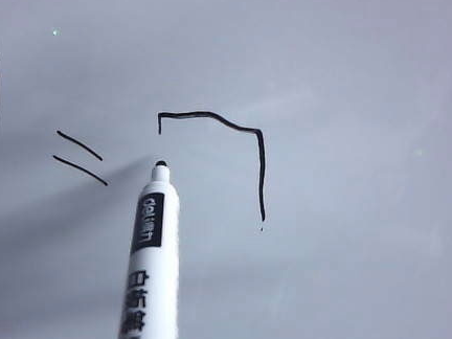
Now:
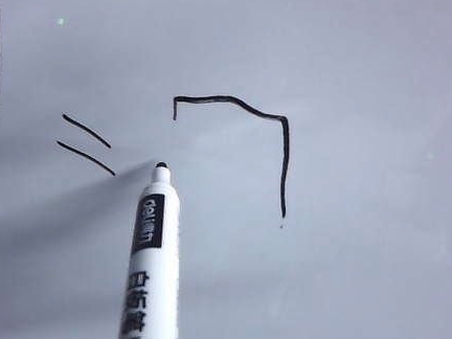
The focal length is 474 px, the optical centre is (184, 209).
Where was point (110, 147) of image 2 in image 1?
[102, 159]
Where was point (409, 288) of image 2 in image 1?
[380, 283]
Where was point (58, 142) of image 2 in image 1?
[53, 156]
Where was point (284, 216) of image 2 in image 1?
[263, 220]
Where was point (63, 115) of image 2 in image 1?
[57, 131]
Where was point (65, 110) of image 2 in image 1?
[59, 126]
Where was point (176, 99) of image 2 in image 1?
[160, 115]
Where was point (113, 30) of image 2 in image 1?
[100, 54]
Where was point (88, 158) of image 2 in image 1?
[81, 170]
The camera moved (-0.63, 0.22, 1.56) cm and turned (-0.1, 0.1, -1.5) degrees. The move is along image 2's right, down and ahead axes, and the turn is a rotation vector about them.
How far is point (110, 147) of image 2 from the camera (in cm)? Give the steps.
Match in image 1: (102, 159)
Lens distortion: small
Corrected for the turn = (102, 159) rotated by (0.1, -0.1, 1.5) degrees = (102, 156)
Shift in y = 156 - 147 = 9 px, too small to triangulate
Depth ≈ 20.6 cm
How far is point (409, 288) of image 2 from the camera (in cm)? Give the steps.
Match in image 1: (380, 283)
Lens distortion: small
Corrected for the turn = (380, 283) rotated by (0.1, -0.1, 1.5) degrees = (377, 287)
Shift in x = 377 - 409 = -32 px
Pixels from centre = 377 - 184 = 193 px
Depth = (focal length × move right - pixels from centre × move ahead) / shift = (474 × (-0.63) - 193 × 1.56) / (-32) = (-298.62 - 301.08) / (-32) = -599.7 / (-32) = 18.7 cm
